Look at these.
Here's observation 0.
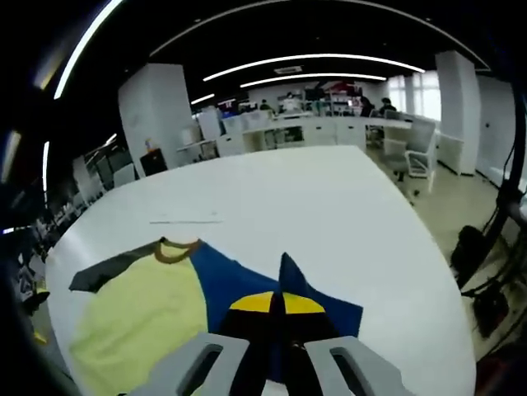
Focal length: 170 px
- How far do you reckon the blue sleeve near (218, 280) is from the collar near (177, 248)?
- 6.1 in
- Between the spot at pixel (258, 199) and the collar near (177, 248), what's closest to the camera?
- the collar near (177, 248)
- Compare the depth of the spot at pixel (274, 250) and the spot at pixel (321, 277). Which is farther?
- the spot at pixel (274, 250)
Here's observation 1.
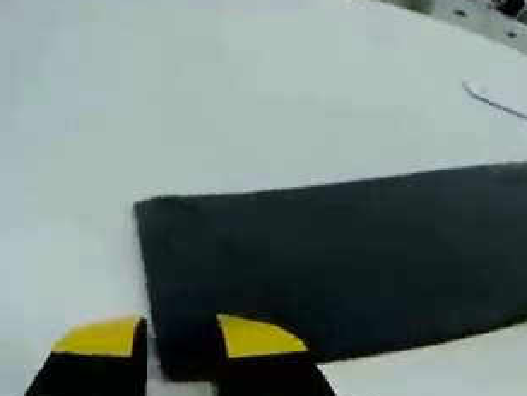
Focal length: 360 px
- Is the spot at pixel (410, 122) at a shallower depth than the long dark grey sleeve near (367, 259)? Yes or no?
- no
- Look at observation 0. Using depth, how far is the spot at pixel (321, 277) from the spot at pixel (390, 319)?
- 4.6 in
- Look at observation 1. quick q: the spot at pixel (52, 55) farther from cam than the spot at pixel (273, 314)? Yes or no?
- yes
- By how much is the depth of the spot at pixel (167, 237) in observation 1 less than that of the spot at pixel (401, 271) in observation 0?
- 1.2 in
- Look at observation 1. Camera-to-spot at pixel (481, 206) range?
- 8.3 in
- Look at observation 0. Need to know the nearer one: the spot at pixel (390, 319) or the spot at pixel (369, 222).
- the spot at pixel (390, 319)
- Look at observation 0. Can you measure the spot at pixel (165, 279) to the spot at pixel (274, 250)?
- 8.0 in
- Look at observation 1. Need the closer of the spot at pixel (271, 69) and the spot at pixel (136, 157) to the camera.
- the spot at pixel (136, 157)
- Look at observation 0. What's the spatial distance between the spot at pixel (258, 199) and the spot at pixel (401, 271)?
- 14.4 in
